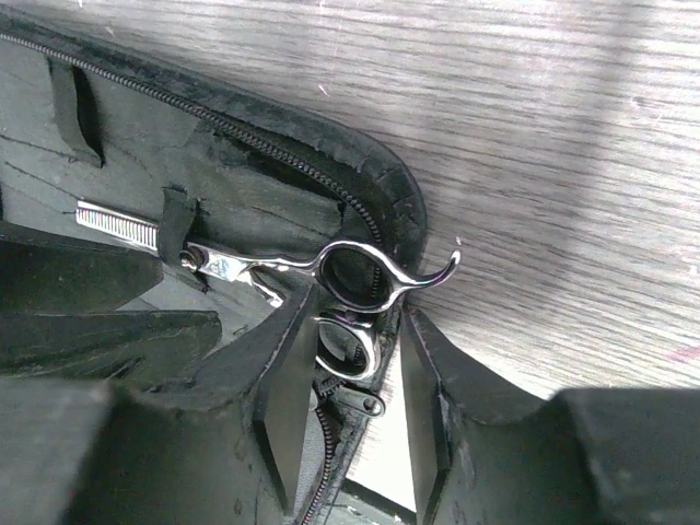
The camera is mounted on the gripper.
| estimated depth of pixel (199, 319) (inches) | 6 |
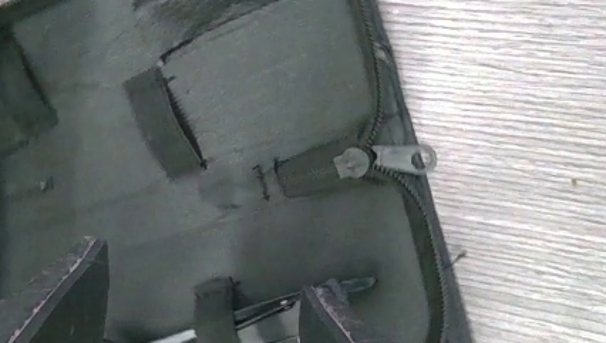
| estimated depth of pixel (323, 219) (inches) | 9 |
